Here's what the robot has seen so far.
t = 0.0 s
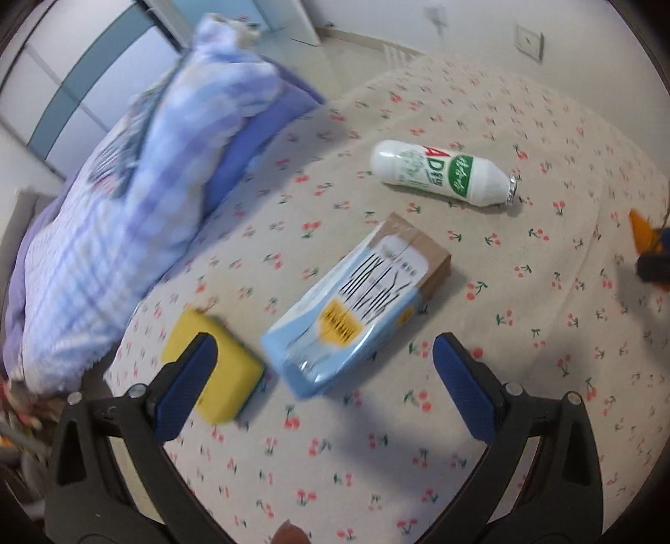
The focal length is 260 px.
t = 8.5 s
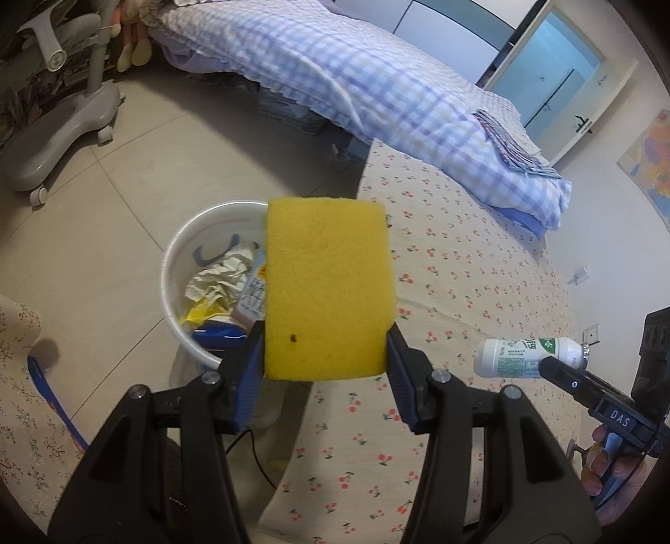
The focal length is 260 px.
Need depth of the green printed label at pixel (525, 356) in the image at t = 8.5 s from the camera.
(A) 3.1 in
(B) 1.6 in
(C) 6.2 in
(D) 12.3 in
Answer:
C
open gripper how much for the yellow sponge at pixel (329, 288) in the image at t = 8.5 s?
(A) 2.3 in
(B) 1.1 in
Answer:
A
